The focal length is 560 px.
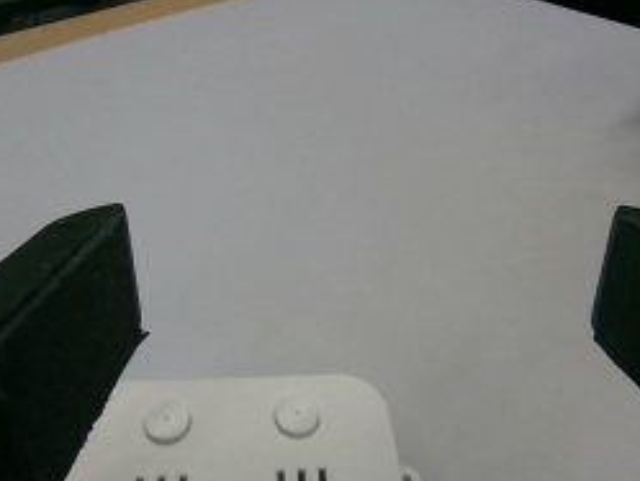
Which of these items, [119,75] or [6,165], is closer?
[6,165]

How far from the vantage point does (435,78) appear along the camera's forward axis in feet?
1.553

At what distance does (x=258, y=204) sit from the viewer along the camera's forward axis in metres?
0.326

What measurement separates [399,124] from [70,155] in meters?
0.224

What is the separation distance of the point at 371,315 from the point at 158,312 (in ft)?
0.326

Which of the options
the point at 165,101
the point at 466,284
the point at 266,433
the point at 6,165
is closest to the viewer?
the point at 266,433

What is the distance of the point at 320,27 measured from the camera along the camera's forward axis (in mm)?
556

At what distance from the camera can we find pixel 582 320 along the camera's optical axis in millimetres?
265

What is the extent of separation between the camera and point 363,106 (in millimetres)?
427

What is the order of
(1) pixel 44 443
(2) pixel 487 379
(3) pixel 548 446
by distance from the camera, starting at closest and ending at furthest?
(1) pixel 44 443
(3) pixel 548 446
(2) pixel 487 379

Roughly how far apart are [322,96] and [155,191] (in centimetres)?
16.6

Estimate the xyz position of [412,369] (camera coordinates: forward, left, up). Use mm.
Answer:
(240, -40, -56)

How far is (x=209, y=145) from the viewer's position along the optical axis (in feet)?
1.227

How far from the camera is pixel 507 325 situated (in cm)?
26.1

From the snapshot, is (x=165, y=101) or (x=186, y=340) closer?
(x=186, y=340)

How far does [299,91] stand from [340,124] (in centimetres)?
6.0

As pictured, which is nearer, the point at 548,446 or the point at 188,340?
the point at 548,446

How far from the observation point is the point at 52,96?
0.419 m

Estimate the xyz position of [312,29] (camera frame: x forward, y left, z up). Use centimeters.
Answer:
(55.1, 0.7, 20.5)

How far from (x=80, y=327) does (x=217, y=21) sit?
533mm

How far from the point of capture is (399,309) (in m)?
0.266

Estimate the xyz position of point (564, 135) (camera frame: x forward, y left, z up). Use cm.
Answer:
(40.6, -17.8, 7.7)

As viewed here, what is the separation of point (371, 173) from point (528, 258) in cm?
11.1
